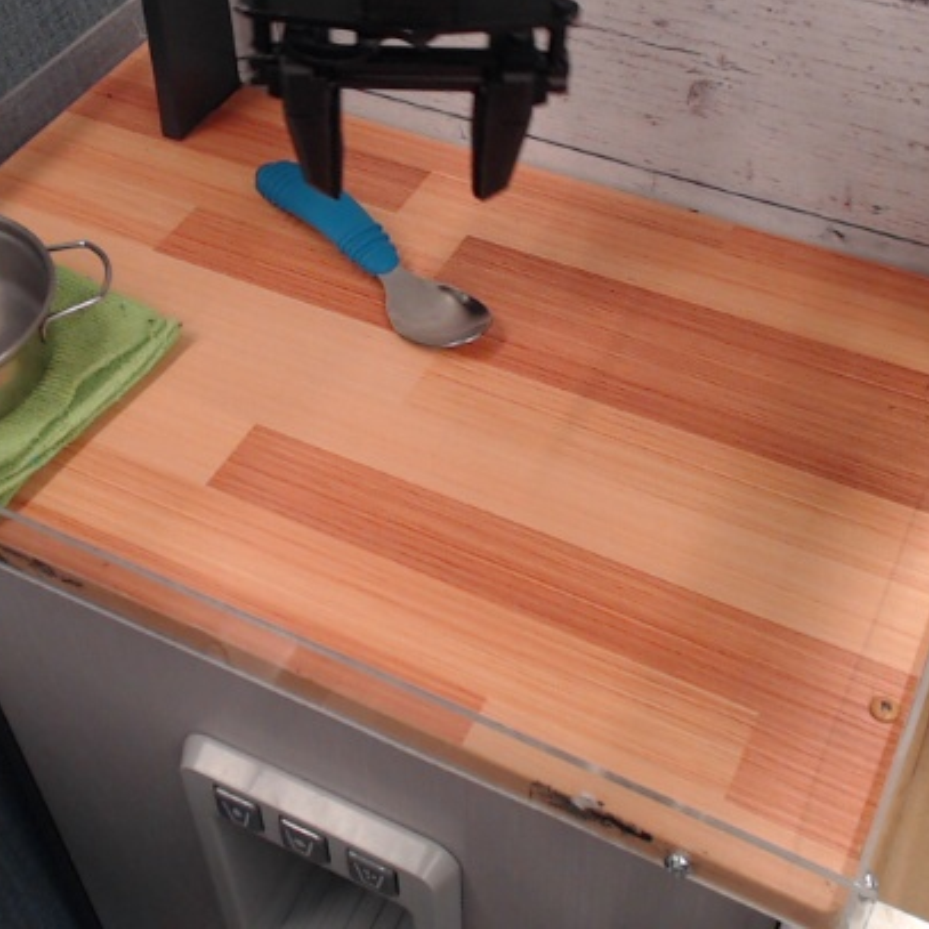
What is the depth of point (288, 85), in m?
0.427
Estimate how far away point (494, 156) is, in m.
0.448
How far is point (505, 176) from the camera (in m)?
0.455
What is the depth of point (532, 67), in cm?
42.7
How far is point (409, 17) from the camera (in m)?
0.413
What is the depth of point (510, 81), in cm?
42.6
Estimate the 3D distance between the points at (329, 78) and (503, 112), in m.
0.055
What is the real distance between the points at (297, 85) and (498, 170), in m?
0.071
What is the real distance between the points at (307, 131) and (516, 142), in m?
0.067
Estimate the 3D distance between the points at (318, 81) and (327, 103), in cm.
0.9
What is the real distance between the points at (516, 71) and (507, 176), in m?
0.041
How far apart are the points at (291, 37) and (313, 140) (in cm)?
3.3
